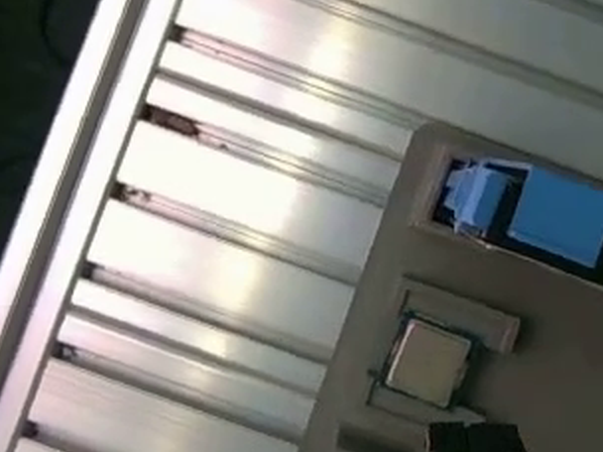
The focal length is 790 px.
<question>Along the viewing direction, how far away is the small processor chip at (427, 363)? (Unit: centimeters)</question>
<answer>Around 35.7 cm</answer>
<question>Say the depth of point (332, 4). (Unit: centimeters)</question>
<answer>Around 37.5 cm</answer>
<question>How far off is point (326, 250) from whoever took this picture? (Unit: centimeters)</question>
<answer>Around 38.1 cm</answer>
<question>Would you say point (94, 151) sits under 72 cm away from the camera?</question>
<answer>Yes</answer>
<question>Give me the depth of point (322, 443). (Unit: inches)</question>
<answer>Around 14.8 in</answer>
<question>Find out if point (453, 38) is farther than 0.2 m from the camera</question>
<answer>Yes</answer>
